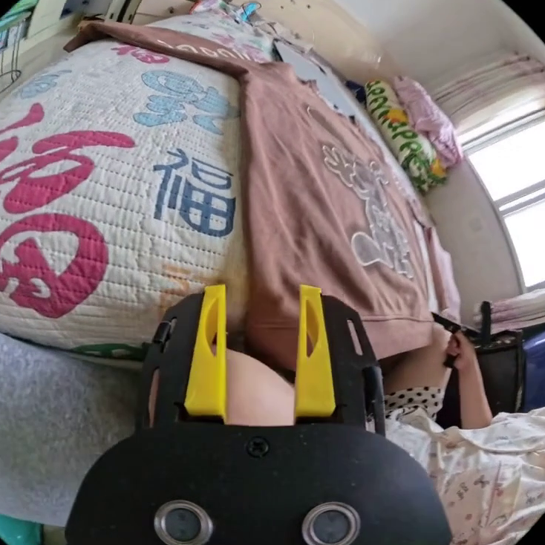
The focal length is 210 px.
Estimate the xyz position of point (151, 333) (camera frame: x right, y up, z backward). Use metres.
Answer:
(-0.135, -0.067, -0.203)

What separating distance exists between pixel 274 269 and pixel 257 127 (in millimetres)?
235

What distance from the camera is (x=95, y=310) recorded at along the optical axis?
0.478 ft

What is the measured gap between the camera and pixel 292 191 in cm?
27.6

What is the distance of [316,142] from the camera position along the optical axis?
395mm

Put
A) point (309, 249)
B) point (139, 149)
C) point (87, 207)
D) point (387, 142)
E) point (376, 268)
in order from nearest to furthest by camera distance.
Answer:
point (87, 207) → point (139, 149) → point (309, 249) → point (376, 268) → point (387, 142)

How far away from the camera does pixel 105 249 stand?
0.134 metres

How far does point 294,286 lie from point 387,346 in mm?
230

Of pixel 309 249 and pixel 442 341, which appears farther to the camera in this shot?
pixel 442 341

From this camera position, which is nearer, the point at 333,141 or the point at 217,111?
the point at 217,111

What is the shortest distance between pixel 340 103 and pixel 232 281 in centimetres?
100.5

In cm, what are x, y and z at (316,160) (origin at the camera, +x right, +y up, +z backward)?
(8.5, 21.2, -36.1)

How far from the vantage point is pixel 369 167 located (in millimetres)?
569

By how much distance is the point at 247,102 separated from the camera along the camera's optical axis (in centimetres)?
29.6

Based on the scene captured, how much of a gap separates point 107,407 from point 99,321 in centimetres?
9.0

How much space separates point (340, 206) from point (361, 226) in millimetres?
68

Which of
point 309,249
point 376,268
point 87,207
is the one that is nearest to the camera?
point 87,207

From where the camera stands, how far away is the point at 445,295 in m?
0.760

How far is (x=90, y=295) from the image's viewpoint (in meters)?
0.135

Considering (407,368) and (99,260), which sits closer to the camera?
(99,260)

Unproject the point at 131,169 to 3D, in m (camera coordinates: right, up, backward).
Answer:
(-0.128, 0.097, -0.153)

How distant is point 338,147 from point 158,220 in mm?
487

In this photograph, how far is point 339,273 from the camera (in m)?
0.274
